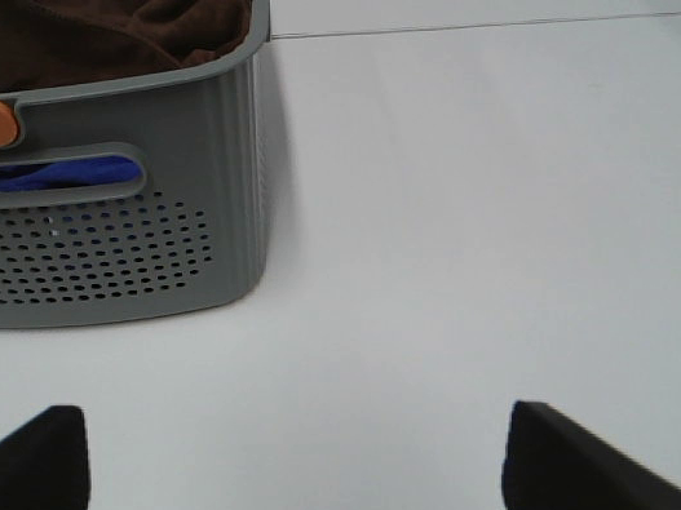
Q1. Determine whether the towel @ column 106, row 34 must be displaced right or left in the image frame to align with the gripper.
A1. right

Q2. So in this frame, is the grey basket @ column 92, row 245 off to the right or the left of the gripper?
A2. left

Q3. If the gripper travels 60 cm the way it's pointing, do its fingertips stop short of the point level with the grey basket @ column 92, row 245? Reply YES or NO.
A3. NO

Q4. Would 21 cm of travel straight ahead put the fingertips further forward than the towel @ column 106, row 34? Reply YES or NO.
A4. NO

